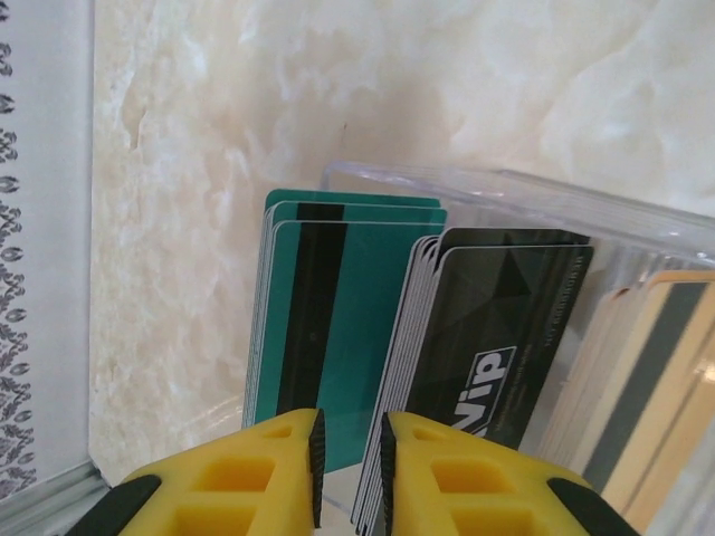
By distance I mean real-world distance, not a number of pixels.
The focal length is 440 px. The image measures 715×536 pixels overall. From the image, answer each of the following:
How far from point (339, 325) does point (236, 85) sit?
0.506 ft

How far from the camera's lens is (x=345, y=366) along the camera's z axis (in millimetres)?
125

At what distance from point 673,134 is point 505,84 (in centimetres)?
4.9

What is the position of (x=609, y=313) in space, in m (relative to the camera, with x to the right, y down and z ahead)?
(0.052, 0.008, 0.087)

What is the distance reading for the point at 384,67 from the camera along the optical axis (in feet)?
0.539

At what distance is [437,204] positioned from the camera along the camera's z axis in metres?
0.126

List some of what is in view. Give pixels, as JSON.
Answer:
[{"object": "clear box", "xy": [503, 180]}]

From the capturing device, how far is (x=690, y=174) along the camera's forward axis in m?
0.115

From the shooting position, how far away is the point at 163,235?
0.934ft

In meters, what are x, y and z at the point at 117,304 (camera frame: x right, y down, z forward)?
(-0.184, 0.026, 0.346)

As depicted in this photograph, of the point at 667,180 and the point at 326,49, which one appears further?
the point at 326,49

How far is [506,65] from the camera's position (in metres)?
0.138

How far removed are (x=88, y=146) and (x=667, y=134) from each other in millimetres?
377

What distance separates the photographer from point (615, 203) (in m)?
0.126

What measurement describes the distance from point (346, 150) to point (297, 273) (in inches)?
3.60

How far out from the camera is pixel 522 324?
0.366ft

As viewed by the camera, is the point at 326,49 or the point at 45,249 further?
the point at 45,249
